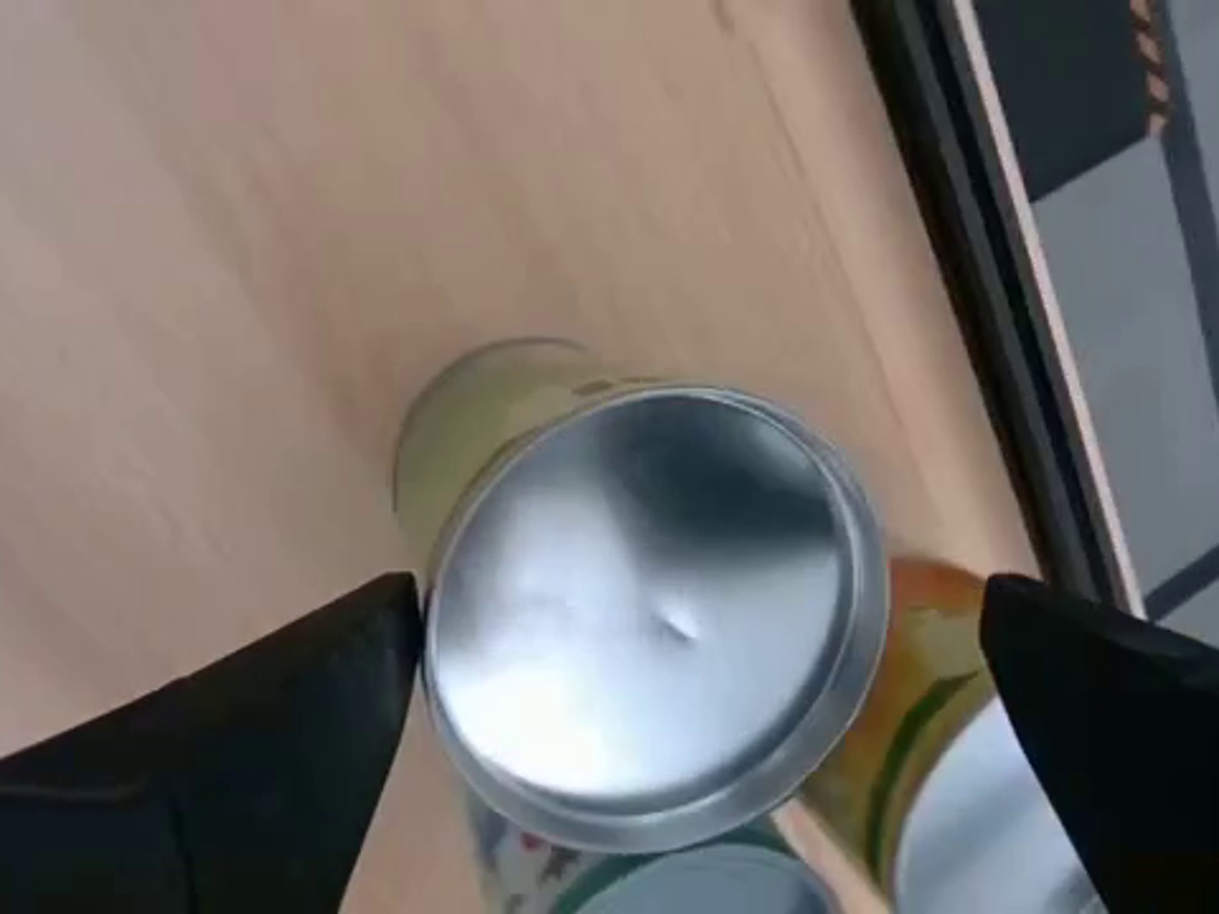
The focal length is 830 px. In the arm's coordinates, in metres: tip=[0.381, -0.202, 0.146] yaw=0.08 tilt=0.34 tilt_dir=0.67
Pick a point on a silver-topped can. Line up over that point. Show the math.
Silver-topped can: at (656, 610)
Where the gripper would land: (688, 579)
Error right in the picture ≈ -0.005 m
Error up in the picture ≈ -0.005 m
Picture right, in the arm's axes = (cos(yaw), sin(yaw)) = (cos(0.08), sin(0.08)) = (0.997, 0.080)
Picture up, in the arm's axes = (-sin(yaw), cos(yaw)) = (-0.080, 0.997)
Move = error right × picture right + error up × picture up = -0.005 × (0.997, 0.080) + (-0.005) × (-0.080, 0.997) = (-0.005, -0.005) m
New position = tip + move = (0.381, -0.202) + (-0.005, -0.005) = (0.376, -0.207) m
Length of the move = √((-0.005)² + (-0.005)²) = 0.007 m
Lined up to begin with (within 0.02 m)? 0.007 < 0.02, so yes
